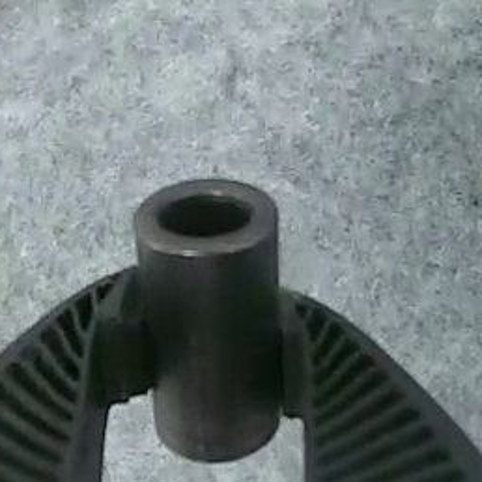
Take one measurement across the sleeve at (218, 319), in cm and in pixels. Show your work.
Physical size ≈ 1.9 cm
Opposite edges: (149, 323), (281, 317)
Apparent size = sqrt((281 - 149)^2 + (323 - 317)^2) = 132 px
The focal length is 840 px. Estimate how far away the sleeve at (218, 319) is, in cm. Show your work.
Distance from the camera = focal length * physical size / apparent size = 840 * 1.9 / 132 = 12.1 cm
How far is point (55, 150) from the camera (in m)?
0.267
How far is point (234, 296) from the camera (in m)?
0.111
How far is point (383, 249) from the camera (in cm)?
22.2
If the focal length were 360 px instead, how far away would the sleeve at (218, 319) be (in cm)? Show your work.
Distance from the camera = focal length * physical size / apparent size = 360 * 1.9 / 132 = 5.2 cm
